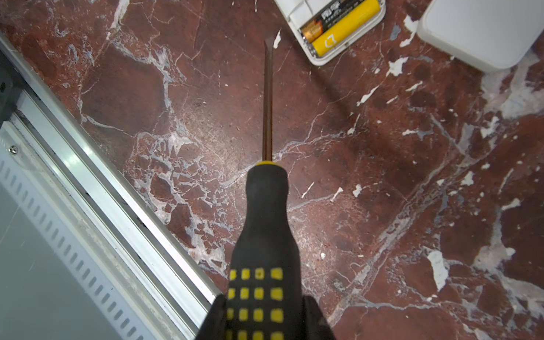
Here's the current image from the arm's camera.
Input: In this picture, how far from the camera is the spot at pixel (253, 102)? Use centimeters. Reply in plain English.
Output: In this image, the depth of the spot at pixel (253, 102) is roughly 19.3 centimeters.
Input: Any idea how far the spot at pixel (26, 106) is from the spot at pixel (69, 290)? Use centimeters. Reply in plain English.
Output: As the crow flies, the spot at pixel (26, 106) to the spot at pixel (69, 290) is 19.5 centimeters.
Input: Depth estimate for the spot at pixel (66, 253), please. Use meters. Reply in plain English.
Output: The spot at pixel (66, 253) is at a depth of 0.266 meters.
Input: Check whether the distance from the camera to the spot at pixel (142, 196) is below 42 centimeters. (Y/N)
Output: Y
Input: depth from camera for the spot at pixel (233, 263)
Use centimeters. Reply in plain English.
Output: Measured from the camera, the spot at pixel (233, 263) is 8.3 centimeters away.
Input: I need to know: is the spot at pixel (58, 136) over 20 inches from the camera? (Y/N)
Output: N
